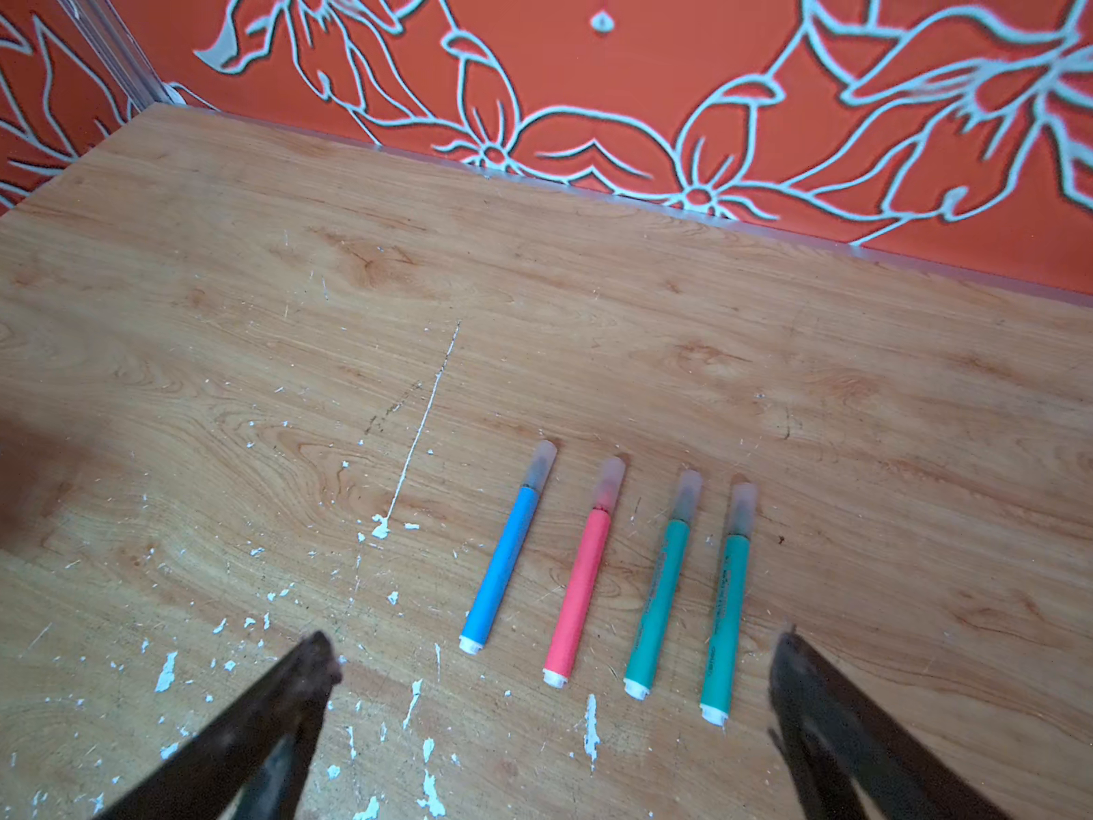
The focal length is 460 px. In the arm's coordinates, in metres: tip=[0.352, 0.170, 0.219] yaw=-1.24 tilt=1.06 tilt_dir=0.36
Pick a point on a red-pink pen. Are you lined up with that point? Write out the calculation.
Red-pink pen: at (557, 670)
Going straight down, the gripper lands at: (562, 700)
Error right in the picture ~ -0.002 m
Error up in the picture ~ 0.013 m
Picture right, in the arm's axes = (cos(yaw), sin(yaw)) = (cos(-1.24), sin(-1.24)) = (0.325, -0.946)
Picture up, in the arm's axes = (-sin(yaw), cos(yaw)) = (0.946, 0.325)
Move = error right * picture right + error up * picture up = -0.002 * (0.325, -0.946) + 0.013 * (0.946, 0.325) = (0.012, 0.006) m
New position = tip + move = (0.352, 0.170) + (0.012, 0.006) = (0.364, 0.176) m
Distance to move = sqrt(0.012**2 + 0.006**2) = 0.013 m
Lined up (within 0.02 m)? 0.013 < 0.02, so yes
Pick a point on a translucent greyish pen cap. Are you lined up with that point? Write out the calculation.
Translucent greyish pen cap: at (612, 471)
Going straight down, the gripper lands at: (562, 700)
Error right in the picture ~ 0.038 m
Error up in the picture ~ 0.127 m
Picture right, in the arm's axes = (cos(yaw), sin(yaw)) = (cos(-1.24), sin(-1.24)) = (0.325, -0.946)
Picture up, in the arm's axes = (-sin(yaw), cos(yaw)) = (0.946, 0.325)
Move = error right * picture right + error up * picture up = 0.038 * (0.325, -0.946) + 0.127 * (0.946, 0.325) = (0.132, 0.005) m
New position = tip + move = (0.352, 0.170) + (0.132, 0.005) = (0.484, 0.175) m
Distance to move = sqrt(0.132**2 + 0.005**2) = 0.132 m
Lined up (within 0.02 m)? 0.132 >= 0.02, so no
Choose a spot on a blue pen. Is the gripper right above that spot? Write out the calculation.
Blue pen: at (475, 633)
Going straight down, the gripper lands at: (562, 700)
Error right in the picture ~ -0.050 m
Error up in the picture ~ 0.032 m
Picture right, in the arm's axes = (cos(yaw), sin(yaw)) = (cos(-1.24), sin(-1.24)) = (0.325, -0.946)
Picture up, in the arm's axes = (-sin(yaw), cos(yaw)) = (0.946, 0.325)
Move = error right * picture right + error up * picture up = -0.050 * (0.325, -0.946) + 0.032 * (0.946, 0.325) = (0.014, 0.058) m
New position = tip + move = (0.352, 0.170) + (0.014, 0.058) = (0.366, 0.228) m
Distance to move = sqrt(0.014**2 + 0.058**2) = 0.060 m
Lined up (within 0.02 m)? 0.060 >= 0.02, so no
